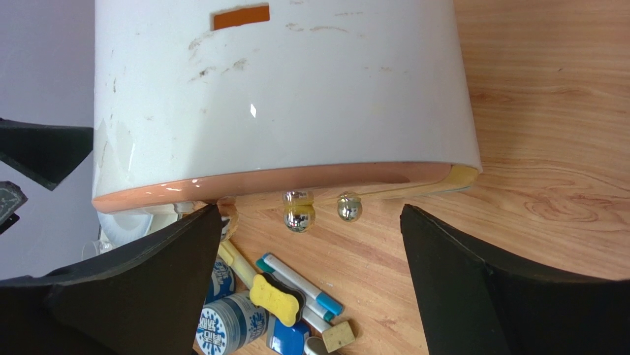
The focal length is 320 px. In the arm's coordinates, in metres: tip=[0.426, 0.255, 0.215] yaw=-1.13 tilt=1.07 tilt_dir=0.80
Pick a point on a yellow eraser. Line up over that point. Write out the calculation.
Yellow eraser: at (278, 299)
Going straight down, the gripper lands at: (421, 206)
Offset right in the image ≈ -0.160 m
Offset up in the image ≈ -0.106 m
Image right, in the arm's axes = (cos(yaw), sin(yaw)) = (cos(-1.13), sin(-1.13)) = (0.427, -0.904)
Image up, in the arm's axes = (-sin(yaw), cos(yaw)) = (0.904, 0.427)
Move = offset right × image right + offset up × image up = -0.160 × (0.427, -0.904) + (-0.106) × (0.904, 0.427) = (-0.164, 0.099) m
New position = tip + move = (0.426, 0.255) + (-0.164, 0.099) = (0.262, 0.354) m
Distance to move = √((-0.164)² + 0.099²) = 0.192 m
Lined up already (within 0.02 m)? 0.192 ≥ 0.02, so no
